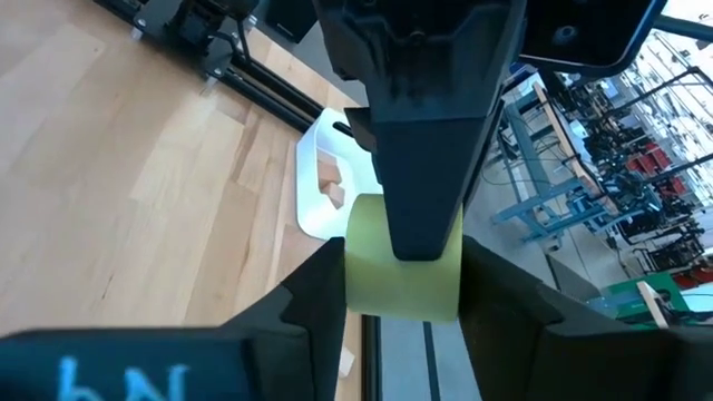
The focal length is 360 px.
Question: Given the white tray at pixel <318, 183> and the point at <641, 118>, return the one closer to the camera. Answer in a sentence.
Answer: The white tray at pixel <318, 183> is closer to the camera.

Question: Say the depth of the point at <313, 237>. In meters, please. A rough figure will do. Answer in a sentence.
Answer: The camera is 0.5 m from the point at <313, 237>.

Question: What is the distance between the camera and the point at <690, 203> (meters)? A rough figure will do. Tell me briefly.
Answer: Somewhere near 3.4 m.

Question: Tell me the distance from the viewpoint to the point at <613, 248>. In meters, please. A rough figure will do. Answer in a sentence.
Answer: The camera is 3.8 m from the point at <613, 248>.

